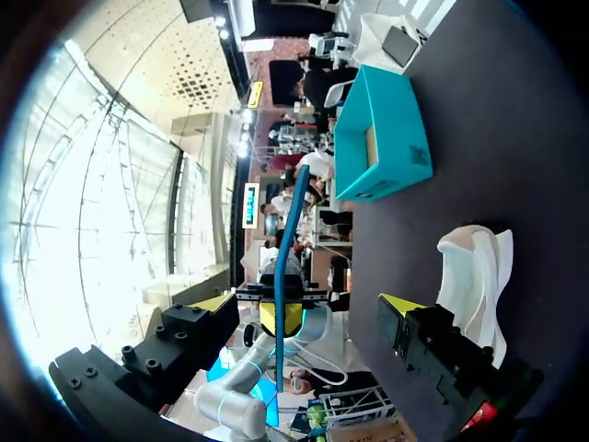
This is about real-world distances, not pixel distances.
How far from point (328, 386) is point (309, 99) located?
3263 millimetres

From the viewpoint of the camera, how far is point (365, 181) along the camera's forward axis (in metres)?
0.446

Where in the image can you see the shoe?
(474, 274)

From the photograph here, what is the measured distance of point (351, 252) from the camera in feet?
8.500

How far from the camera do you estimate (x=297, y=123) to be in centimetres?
464.2

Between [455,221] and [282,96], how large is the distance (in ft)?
20.826

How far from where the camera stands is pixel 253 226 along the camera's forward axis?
707.9 centimetres

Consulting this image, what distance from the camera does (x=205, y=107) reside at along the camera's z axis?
4747 millimetres

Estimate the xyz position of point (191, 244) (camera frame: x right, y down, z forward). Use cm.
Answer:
(-388.6, 59.9, 564.8)

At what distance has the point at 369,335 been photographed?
24.83 inches

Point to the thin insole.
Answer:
(285, 248)

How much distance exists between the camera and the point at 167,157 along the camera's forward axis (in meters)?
4.657

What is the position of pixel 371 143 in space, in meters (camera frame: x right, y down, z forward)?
(0.240, -0.316, 0.660)

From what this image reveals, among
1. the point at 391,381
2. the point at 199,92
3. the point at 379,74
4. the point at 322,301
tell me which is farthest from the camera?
the point at 199,92

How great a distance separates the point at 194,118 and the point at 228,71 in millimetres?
1858

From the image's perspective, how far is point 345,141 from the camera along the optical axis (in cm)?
70.0

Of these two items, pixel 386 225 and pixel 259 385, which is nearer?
pixel 386 225

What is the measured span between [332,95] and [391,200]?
1.591m

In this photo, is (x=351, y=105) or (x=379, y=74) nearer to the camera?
(x=379, y=74)
